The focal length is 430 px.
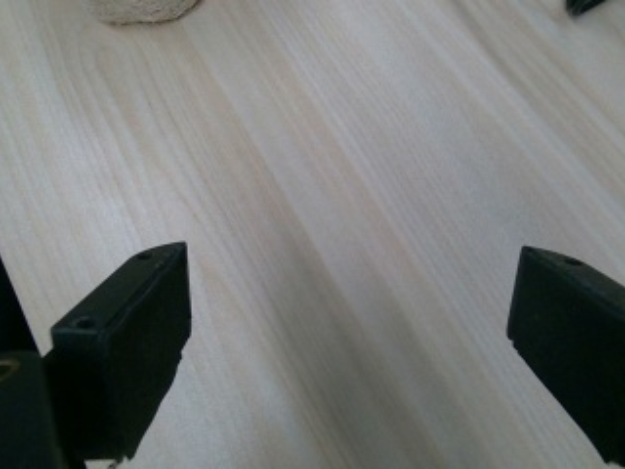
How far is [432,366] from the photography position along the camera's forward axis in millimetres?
146

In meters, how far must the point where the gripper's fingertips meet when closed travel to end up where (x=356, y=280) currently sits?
0.043

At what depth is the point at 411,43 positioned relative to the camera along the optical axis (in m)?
0.170

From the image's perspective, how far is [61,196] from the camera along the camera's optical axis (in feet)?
0.541

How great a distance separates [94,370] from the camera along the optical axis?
0.062 meters

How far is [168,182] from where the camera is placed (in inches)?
6.44

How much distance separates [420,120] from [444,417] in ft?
0.353

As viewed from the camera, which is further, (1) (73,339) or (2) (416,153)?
(2) (416,153)

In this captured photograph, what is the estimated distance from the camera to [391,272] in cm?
15.3

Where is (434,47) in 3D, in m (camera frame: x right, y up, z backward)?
(0.049, 0.074, -0.169)

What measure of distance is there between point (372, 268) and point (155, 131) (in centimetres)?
10.0

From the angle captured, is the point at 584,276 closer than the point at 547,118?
Yes

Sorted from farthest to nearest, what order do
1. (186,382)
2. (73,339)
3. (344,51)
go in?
(344,51), (186,382), (73,339)

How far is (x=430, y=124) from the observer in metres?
0.163

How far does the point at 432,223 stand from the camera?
0.511ft

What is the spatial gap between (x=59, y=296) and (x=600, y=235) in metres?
0.199

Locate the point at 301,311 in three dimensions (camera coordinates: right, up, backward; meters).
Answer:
(-0.004, -0.028, -0.152)

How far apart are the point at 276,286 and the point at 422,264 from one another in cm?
5.3

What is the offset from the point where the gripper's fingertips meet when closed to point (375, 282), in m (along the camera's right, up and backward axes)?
(0.015, -0.011, -0.040)

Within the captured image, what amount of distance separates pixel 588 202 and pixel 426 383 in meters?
0.088

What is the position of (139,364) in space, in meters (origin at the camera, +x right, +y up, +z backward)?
(-0.030, -0.022, -0.072)

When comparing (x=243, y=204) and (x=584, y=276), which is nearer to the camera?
(x=584, y=276)

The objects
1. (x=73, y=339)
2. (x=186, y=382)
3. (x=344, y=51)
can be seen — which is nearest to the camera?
(x=73, y=339)

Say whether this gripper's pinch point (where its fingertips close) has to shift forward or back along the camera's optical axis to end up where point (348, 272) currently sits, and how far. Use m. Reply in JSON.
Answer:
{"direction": "forward", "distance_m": 0.041}

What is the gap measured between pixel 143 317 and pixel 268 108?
0.375ft

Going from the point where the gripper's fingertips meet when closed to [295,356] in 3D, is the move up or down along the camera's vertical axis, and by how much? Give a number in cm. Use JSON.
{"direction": "down", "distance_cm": 3.6}

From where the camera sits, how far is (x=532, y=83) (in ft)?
0.536
